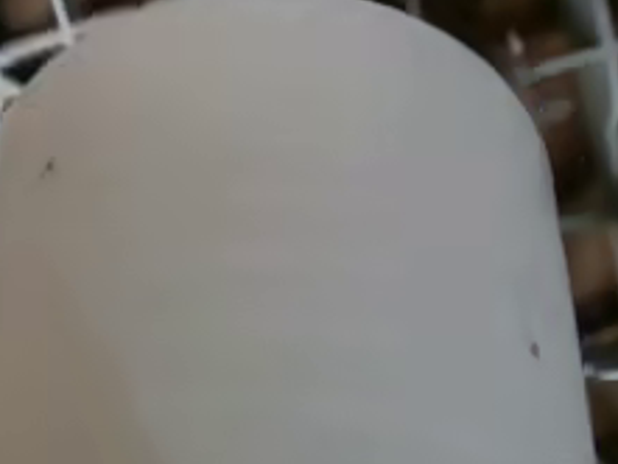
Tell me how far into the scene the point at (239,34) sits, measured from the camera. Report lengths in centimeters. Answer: 8.6
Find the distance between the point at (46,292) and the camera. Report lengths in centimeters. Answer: 7.6
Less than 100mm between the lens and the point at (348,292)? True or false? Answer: true
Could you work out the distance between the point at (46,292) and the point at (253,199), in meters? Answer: 0.019
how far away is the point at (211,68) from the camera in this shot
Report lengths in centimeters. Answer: 8.4
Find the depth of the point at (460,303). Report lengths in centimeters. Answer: 7.8
